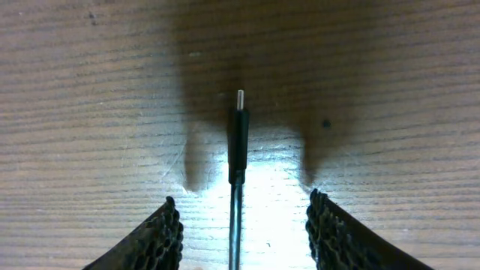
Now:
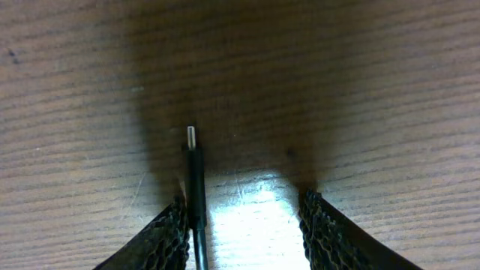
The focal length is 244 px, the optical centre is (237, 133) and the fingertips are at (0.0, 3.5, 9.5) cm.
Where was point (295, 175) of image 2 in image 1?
[327, 147]
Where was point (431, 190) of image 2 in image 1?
[456, 173]
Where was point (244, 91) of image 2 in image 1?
[290, 62]
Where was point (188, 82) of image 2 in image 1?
[241, 51]
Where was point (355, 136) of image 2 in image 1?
[388, 114]
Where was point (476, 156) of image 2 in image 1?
out of view
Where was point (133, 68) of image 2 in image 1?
[194, 35]
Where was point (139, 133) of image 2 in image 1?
[191, 95]
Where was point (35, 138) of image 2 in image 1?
[100, 93]
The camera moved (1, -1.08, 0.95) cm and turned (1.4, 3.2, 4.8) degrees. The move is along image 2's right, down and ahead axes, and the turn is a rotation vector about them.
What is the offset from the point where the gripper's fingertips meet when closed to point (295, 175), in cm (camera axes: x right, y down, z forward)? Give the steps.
Match in image 1: (327, 147)
Lens distortion: small
With the camera's turn undone = (327, 147) rotated by (-1.4, -3.2, -4.8) degrees = (313, 146)
Disparity in y = 146 - 175 = -29 px
Pixels from centre = 146 - 133 = 13 px
Depth = (focal length * move down - pixels from centre * move ahead) / disparity = (244 * (-1.08) - 13 * 0.95) / (-29) = (-263.52 - 12.35) / (-29) = -275.87 / (-29) = 9.5 cm
Right of the camera = (x - centre x) * depth / focal length = (295 - 237) * 9.5 / 244 = 2.3 cm
Down from the camera = (y - centre y) * depth / focal length = (175 - 133) * 9.5 / 244 = 1.6 cm
Offset = (right, down, depth) - fingertips = (2.3, 1.6, 9.5) - (0.0, 3.5, 9.5) = (2.3, -1.9, 0.0) cm
If I closed now, would that point be between the fingertips? maybe
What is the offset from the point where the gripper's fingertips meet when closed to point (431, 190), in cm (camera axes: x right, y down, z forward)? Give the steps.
Match in image 1: (456, 173)
Lens distortion: small
With the camera's turn undone = (456, 173) rotated by (-1.4, -3.2, -4.8) degrees = (436, 160)
Disparity in y = 160 - 190 = -30 px
Pixels from centre = 160 - 133 = 27 px
Depth = (focal length * move down - pixels from centre * move ahead) / disparity = (244 * (-1.08) - 27 * 0.95) / (-30) = (-263.52 - 25.65) / (-30) = -289.17 / (-30) = 9.6 cm
Right of the camera = (x - centre x) * depth / focal length = (431 - 237) * 9.6 / 244 = 7.6 cm
Down from the camera = (y - centre y) * depth / focal length = (190 - 133) * 9.6 / 244 = 2.2 cm
Offset = (right, down, depth) - fingertips = (7.6, 2.2, 9.6) - (0.0, 3.5, 9.5) = (7.6, -1.3, 0.1) cm
If I closed now, would that point be between the fingertips? no
